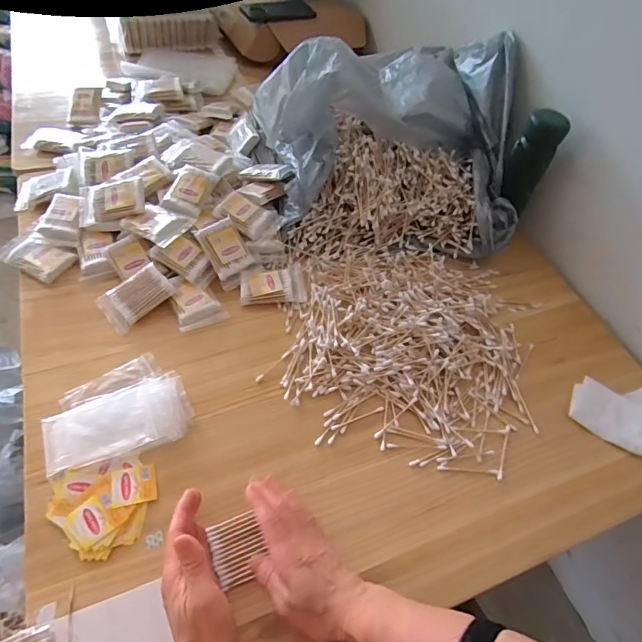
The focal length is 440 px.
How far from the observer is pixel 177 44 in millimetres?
946

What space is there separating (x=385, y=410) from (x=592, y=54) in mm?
572

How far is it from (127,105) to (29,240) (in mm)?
315

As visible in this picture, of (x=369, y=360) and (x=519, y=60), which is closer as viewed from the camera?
(x=369, y=360)

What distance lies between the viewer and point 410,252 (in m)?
0.650

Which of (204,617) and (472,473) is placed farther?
(472,473)

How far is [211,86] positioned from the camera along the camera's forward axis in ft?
2.744

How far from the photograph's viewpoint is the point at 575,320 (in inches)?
22.94

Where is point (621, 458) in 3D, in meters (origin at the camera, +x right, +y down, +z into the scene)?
(0.331, 0.152, 0.489)

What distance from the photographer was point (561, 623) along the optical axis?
754 millimetres

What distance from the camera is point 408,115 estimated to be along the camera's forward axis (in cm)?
62.9

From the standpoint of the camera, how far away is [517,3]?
2.324ft

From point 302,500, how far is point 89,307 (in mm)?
351

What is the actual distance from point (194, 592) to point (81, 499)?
0.172m

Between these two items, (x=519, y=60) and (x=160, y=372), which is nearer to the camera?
(x=160, y=372)

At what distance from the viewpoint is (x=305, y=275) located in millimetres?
617

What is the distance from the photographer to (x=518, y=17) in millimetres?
714

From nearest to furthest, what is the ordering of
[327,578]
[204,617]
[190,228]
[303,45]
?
[204,617] → [327,578] → [190,228] → [303,45]

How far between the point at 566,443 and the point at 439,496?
16.0 centimetres

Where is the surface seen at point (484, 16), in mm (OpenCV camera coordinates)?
(283, -525, 764)

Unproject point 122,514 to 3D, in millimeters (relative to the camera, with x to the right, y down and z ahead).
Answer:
(-191, 187, 427)

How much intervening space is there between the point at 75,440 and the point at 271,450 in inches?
8.01

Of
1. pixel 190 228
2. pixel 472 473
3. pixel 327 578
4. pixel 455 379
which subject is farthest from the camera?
pixel 190 228
